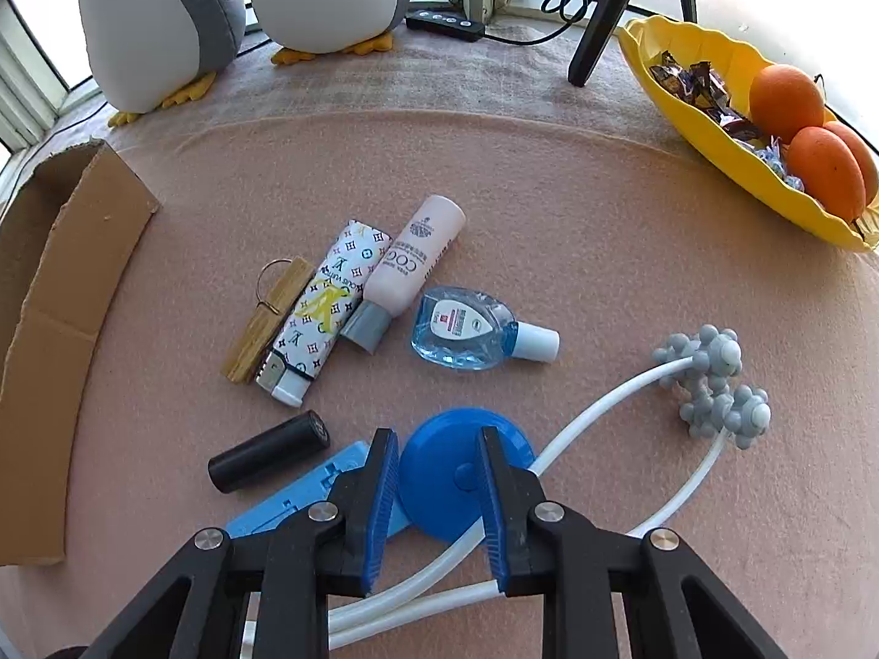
If a hand at the photo's centre retreats from the yellow fruit bowl at 716,144, does it go left or right?
left
To slide the yellow fruit bowl at 716,144 away from the centre of the photo, which side of it should you push on, right or left?
left
Turn the image upside down: which of the blue disc or the small blue bottle at 462,328 would now appear higher?
the blue disc
If the robot collected items in top-down order as shown in the photo, which of the blue disc or the small blue bottle at 462,328 would be collected later?
the blue disc
